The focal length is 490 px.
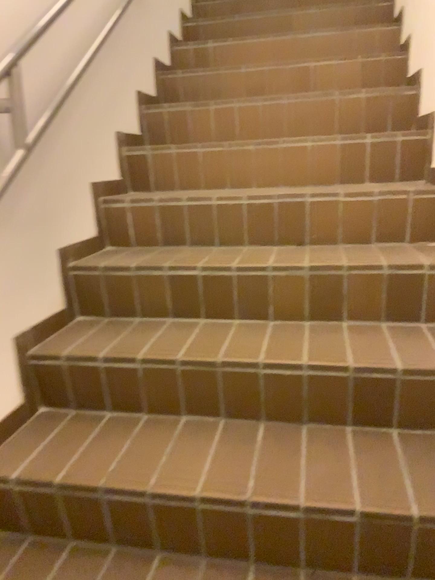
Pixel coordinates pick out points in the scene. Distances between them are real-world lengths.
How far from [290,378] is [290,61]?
1.91 m

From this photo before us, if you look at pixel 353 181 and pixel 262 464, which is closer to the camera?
pixel 262 464

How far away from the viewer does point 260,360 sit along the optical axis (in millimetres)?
1202

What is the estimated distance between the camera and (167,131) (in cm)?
218

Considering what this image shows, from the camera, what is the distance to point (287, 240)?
5.45 ft

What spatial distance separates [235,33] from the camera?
2836 millimetres

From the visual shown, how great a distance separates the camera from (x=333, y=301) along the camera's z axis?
55.4 inches

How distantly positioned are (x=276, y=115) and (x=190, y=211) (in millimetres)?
742

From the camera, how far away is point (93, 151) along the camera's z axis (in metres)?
1.79

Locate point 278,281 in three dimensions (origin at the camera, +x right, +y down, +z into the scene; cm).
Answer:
(18, -1, 141)

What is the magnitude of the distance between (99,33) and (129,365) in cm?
129

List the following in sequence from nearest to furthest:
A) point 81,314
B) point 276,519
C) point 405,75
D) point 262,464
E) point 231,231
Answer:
1. point 276,519
2. point 262,464
3. point 81,314
4. point 231,231
5. point 405,75

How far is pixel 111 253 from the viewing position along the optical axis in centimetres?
165

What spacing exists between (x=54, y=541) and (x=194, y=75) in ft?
7.22

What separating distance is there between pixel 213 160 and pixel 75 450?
1.23 metres

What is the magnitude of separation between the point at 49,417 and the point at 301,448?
26.9 inches

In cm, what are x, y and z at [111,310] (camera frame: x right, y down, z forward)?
(-34, 9, 155)

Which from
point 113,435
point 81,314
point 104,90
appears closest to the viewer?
point 113,435

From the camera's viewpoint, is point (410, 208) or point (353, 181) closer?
point (410, 208)

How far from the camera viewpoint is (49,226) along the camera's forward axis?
148cm

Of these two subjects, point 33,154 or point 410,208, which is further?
point 410,208

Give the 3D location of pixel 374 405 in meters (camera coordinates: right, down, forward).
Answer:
(0.38, 0.29, 1.18)

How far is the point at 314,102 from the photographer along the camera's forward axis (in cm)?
216
